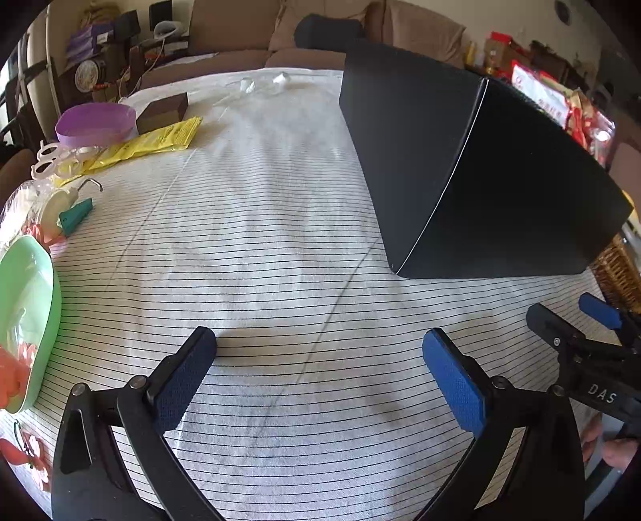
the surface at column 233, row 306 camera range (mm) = 123
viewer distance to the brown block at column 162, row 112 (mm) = 254
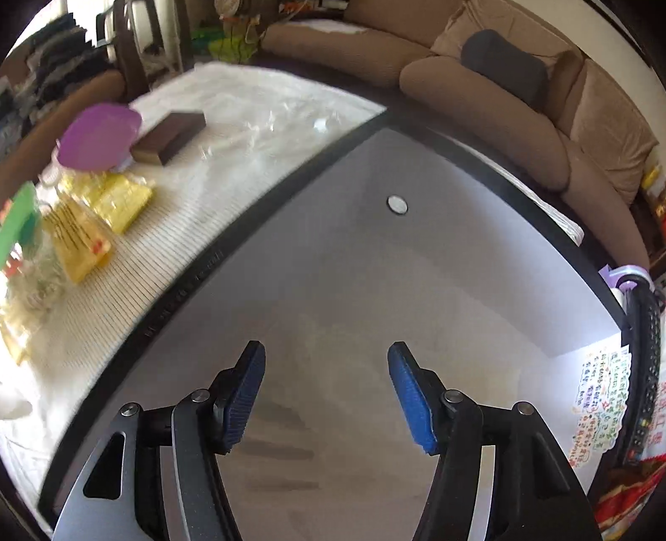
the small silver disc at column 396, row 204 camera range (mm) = 194
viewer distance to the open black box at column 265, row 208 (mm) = 93
